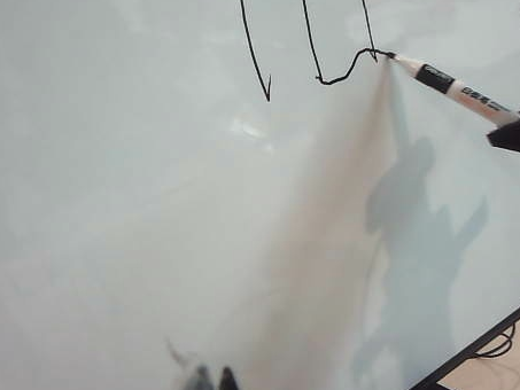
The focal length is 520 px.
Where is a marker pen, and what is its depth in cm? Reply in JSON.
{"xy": [421, 72], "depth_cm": 43.0}
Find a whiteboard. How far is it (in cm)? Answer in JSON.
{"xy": [113, 221], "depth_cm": 35.8}
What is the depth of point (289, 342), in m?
0.47
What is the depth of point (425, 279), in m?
0.53
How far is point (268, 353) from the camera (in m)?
0.46
